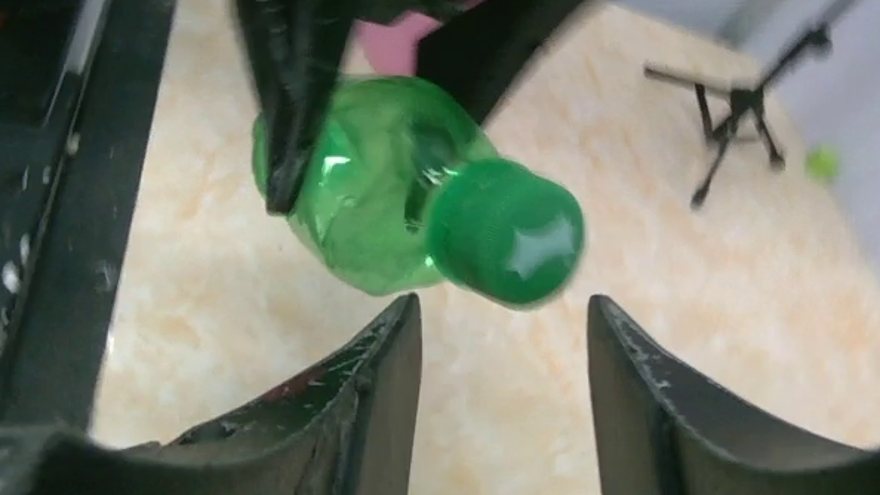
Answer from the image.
Is the dark green cap located at (507, 217) within a 5cm straight-line reach from the fingertips of the gripper? Answer yes or no. -> Yes
Judging by the photo, are the gripper fingertips left of the green bottle or right of it? -> Right
